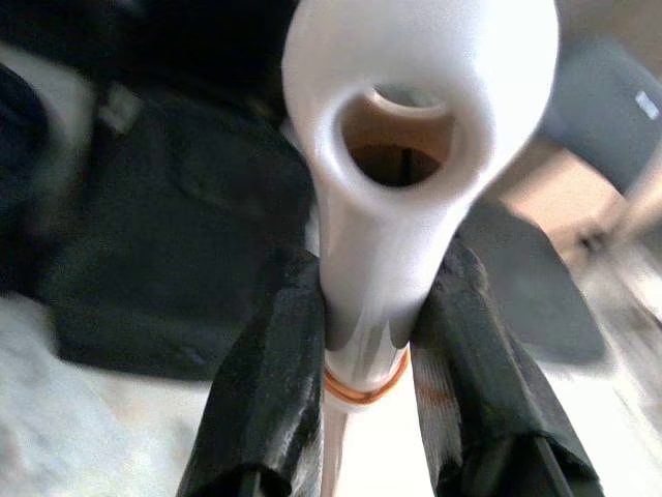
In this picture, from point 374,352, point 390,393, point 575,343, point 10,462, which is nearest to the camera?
point 374,352

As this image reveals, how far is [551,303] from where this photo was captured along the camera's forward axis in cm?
81.9

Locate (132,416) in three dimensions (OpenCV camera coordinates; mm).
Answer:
(-350, 301, 721)

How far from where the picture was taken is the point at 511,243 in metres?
0.860

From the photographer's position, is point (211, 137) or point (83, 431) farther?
point (211, 137)

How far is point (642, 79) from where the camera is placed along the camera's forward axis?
792 mm

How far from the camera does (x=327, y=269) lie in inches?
3.02

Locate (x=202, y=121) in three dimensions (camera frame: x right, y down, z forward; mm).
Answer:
(-266, -244, 841)

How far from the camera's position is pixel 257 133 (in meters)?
0.893

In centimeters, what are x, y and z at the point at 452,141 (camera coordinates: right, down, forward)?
(1.6, -1.4, 5.8)

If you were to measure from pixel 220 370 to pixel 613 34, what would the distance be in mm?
1119

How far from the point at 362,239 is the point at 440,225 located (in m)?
0.012

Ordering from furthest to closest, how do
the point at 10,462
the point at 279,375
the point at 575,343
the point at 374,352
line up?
1. the point at 575,343
2. the point at 10,462
3. the point at 374,352
4. the point at 279,375

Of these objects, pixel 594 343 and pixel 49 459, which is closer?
pixel 49 459

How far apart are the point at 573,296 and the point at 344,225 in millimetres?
955

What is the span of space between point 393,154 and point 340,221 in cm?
1.4

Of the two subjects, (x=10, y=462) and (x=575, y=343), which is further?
(x=575, y=343)

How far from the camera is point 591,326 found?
84.8 cm

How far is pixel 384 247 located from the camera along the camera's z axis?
65mm

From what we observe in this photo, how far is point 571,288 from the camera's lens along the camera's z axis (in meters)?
0.884

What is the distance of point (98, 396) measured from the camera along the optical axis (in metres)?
0.712

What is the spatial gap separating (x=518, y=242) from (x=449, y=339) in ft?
2.920

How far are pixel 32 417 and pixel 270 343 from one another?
79.0cm
